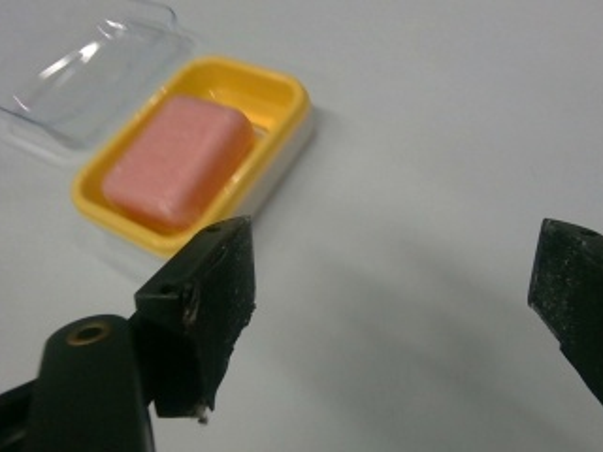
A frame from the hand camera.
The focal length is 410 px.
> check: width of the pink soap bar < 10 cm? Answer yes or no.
yes
